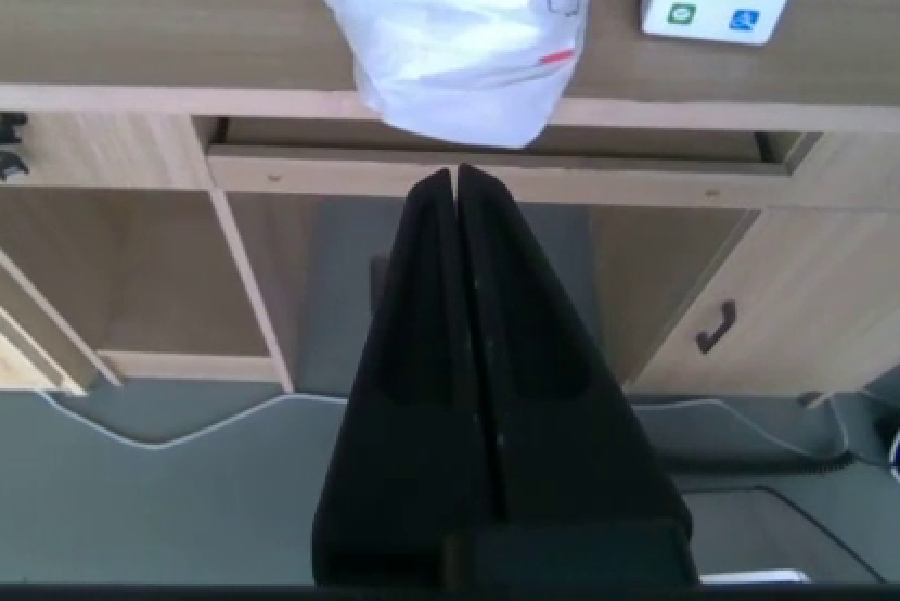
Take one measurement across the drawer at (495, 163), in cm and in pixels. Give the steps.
True span ≈ 51.2 cm
Endpoints: (209, 155), (792, 172)
Apparent span = √((792 − 209)² + (172 − 155)²) = 583 px
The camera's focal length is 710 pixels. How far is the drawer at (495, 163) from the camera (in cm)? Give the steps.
Distance from the camera = focal length × true span ÷ apparent span = 710 × 51.2 ÷ 583 = 62.4 cm
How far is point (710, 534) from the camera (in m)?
1.009
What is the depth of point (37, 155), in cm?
62.2
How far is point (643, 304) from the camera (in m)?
0.993
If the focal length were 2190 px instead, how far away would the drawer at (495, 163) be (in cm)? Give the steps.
Distance from the camera = focal length × true span ÷ apparent span = 2190 × 51.2 ÷ 583 = 192.3 cm
